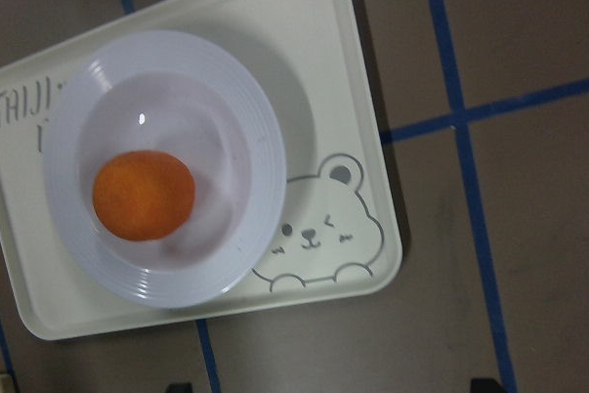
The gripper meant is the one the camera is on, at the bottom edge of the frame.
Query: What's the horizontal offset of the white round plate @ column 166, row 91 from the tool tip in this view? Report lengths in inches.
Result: 4.6 in left
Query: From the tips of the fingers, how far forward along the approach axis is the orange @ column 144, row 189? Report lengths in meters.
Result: 0.174 m
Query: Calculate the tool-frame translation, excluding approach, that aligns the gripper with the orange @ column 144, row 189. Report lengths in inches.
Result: 4.8 in left, then 2.6 in up
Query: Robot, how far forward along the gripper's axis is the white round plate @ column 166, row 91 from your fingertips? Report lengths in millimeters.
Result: 230 mm
